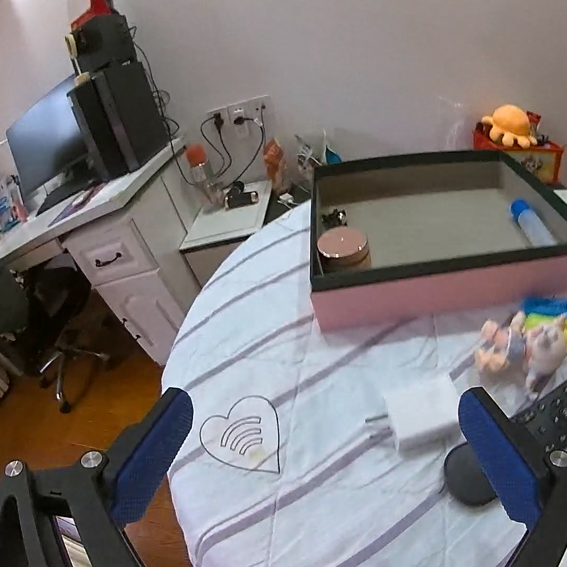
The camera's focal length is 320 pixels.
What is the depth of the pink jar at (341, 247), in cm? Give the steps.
Actual size ~ 4.3 cm
Edge pixels: (318, 252), (368, 243)
Size in pixels = sqrt((368 - 318)**2 + (252 - 243)**2) = 51 px
Depth = focal length * actual size / size in pixels = 320 * 4.3 / 51 = 27.0 cm
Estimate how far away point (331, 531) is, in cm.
15.9
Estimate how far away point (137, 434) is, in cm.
7.5
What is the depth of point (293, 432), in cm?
21.4
